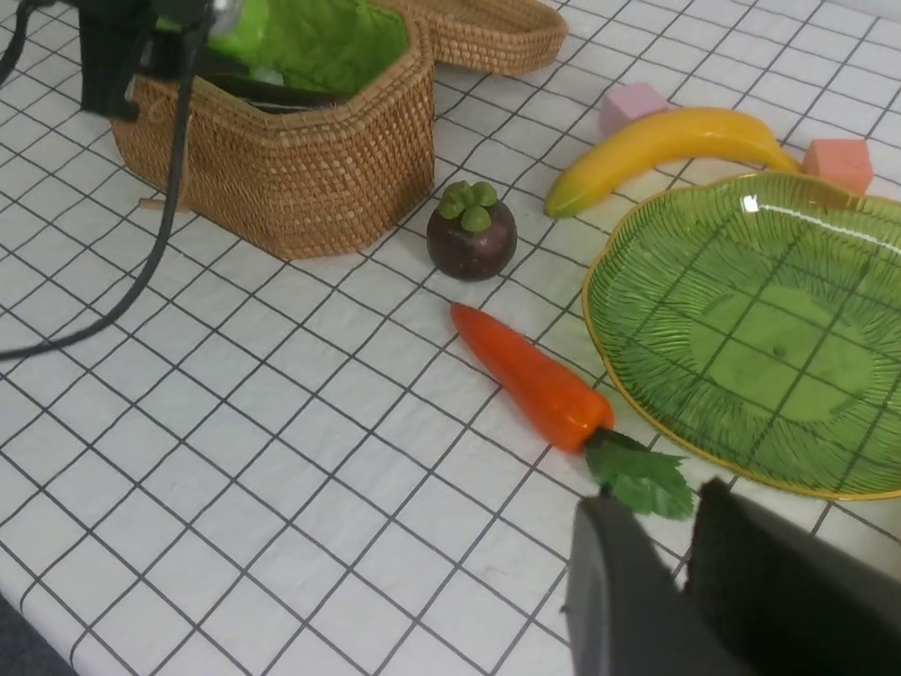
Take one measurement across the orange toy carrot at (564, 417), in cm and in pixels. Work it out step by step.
Actual size ≈ 4.1 cm
Opposite edges: (547, 439), (590, 386)
Size in the image = √((590 − 547)² + (439 − 386)²) = 68 px
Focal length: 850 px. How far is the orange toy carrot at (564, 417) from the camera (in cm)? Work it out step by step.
Distance from the camera = focal length × actual size / size in the image = 850 × 4.1 / 68 = 51.2 cm
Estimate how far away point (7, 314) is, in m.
0.649
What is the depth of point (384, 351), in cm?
58.7
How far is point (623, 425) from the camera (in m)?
0.529
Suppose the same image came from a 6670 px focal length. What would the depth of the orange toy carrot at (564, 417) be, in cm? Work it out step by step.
Distance from the camera = focal length × actual size / size in the image = 6670 × 4.1 / 68 = 402.2 cm
